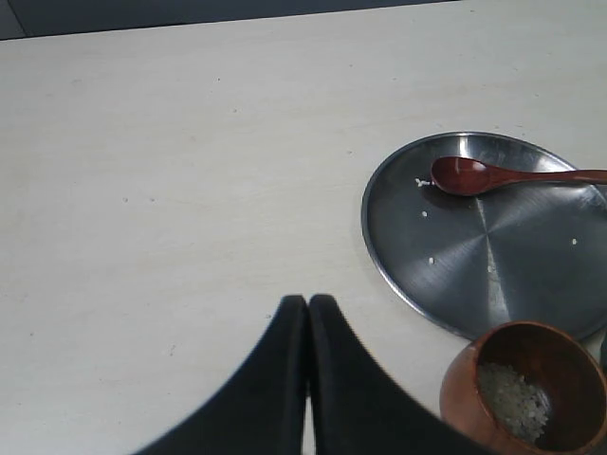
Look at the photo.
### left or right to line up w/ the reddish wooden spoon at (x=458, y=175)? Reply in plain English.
From the hand's current position, the reddish wooden spoon at (x=458, y=175) is to the right.

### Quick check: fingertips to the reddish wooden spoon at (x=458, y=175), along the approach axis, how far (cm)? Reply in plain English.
Along the gripper's pointing direction, the reddish wooden spoon at (x=458, y=175) lies ahead of the fingertips by 28.6 centimetres.

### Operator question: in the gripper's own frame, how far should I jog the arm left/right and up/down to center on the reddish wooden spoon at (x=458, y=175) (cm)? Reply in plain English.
To line the gripper up with the reddish wooden spoon at (x=458, y=175) in its own frame, it should move 13.3 centimetres right and 4.5 centimetres down.

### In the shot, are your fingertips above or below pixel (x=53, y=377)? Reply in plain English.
In the shot, the fingertips are above pixel (x=53, y=377).

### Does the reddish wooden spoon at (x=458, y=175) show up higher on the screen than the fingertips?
Yes.

